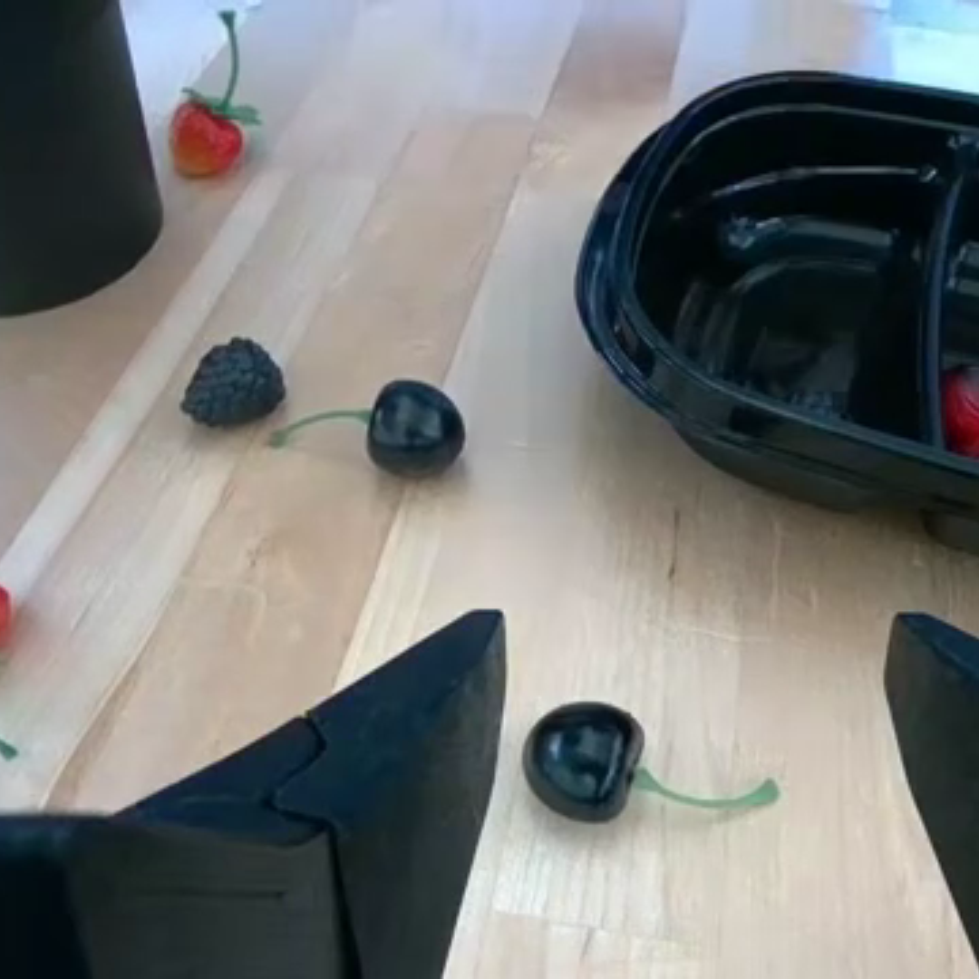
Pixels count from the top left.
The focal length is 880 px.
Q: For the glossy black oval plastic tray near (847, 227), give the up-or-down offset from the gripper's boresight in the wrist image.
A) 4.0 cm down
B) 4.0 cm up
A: B
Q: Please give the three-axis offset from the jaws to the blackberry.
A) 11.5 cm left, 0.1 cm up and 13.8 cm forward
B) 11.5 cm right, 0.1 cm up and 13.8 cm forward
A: A
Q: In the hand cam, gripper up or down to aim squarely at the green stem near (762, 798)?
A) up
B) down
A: B
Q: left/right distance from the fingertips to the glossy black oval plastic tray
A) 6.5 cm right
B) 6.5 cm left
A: A
